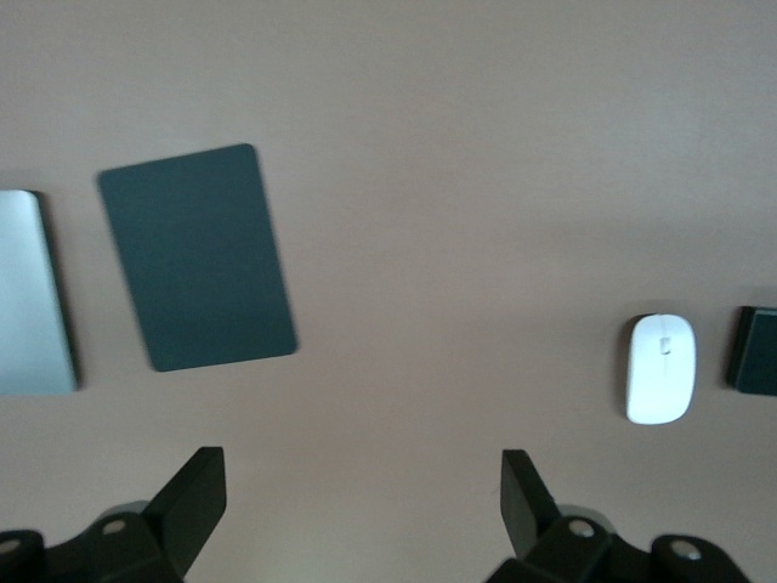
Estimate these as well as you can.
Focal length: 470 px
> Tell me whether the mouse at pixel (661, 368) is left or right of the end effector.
Right.
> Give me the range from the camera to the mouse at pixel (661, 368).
0.437 m.
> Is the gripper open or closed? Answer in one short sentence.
The gripper is open.
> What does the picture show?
A black two-fingered gripper is over a pale surface with a dark mouse pad, a white mouse, a silver object at the left edge and a dark object at the right edge.
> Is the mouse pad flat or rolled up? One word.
Flat
